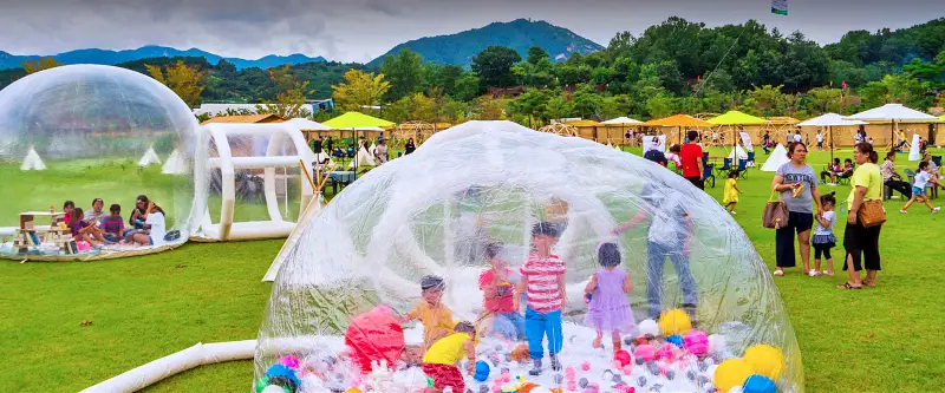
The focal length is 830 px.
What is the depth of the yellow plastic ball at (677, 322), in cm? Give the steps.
Endpoints: (657, 323), (692, 323)
True size ≈ 23.4 cm
Size in the image = 692 - 657 = 35 px
Depth = focal length * true size / size in the image = 830 * 23.4 / 35 = 554.9 cm
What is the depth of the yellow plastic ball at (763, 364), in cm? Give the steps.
Endpoints: (743, 353), (784, 369)
True size ≈ 29.2 cm
Size in the image = sqrt((784 - 743)^2 + (369 - 353)^2) = 44 px
Depth = focal length * true size / size in the image = 830 * 29.2 / 44 = 550.8 cm
